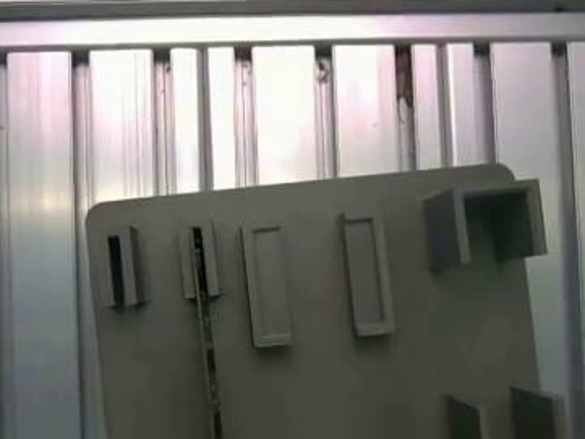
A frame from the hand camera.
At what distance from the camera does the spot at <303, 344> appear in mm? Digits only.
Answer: 299
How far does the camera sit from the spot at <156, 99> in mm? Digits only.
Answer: 318
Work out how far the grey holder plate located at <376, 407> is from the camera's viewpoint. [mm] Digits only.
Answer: 299
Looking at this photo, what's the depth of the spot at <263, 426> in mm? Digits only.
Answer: 293
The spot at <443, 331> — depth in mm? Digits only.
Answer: 307
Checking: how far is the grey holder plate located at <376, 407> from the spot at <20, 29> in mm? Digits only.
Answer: 249
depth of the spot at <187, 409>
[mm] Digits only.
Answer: 290
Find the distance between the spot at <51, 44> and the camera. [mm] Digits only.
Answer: 311
